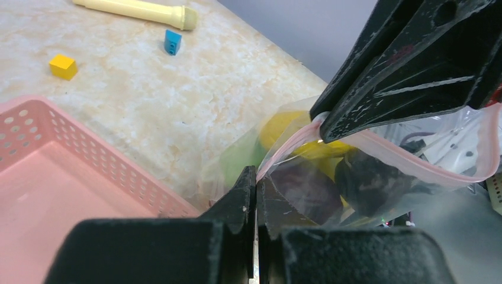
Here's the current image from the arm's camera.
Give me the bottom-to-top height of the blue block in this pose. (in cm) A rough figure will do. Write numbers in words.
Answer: three centimetres
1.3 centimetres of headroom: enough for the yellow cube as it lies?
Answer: no
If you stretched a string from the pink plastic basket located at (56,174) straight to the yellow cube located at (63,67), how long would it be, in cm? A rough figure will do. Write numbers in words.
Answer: seventeen centimetres
